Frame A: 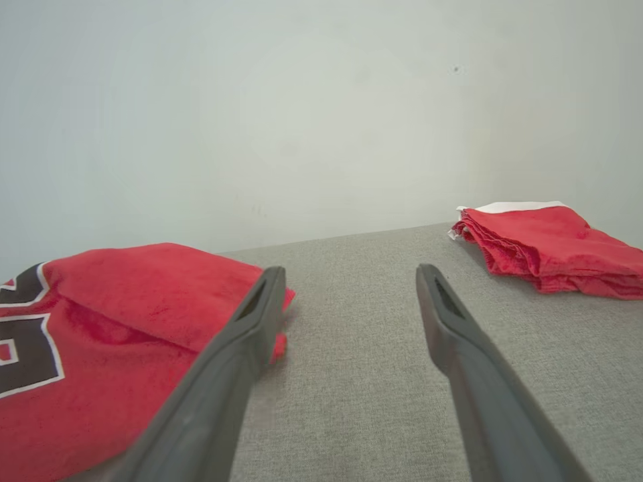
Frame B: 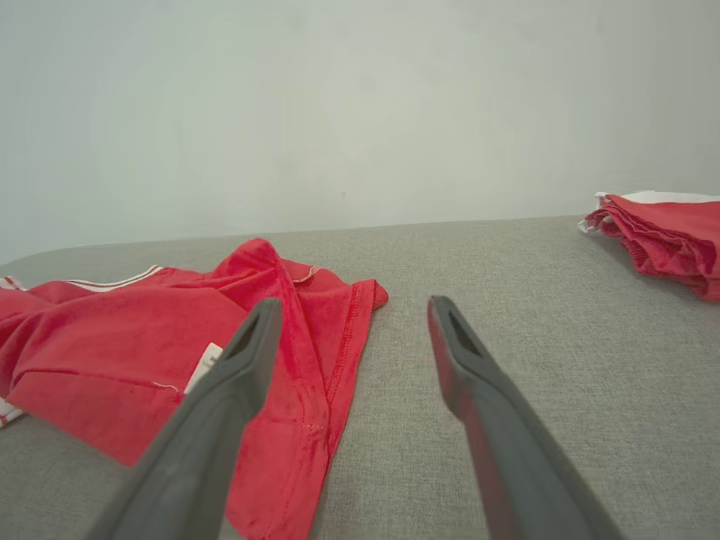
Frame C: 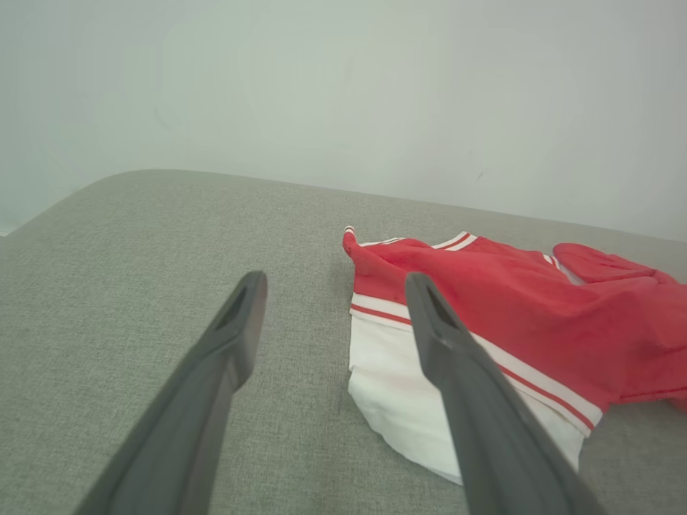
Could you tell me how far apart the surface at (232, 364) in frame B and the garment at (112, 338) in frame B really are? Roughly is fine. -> Roughly 7 in
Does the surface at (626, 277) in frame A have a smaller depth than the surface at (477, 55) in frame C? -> Yes
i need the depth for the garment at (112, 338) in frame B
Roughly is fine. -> Roughly 8 in
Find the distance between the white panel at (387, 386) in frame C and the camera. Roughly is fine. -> Roughly 8 in
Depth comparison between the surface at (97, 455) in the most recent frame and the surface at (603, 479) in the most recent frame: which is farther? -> The surface at (603, 479) in the most recent frame
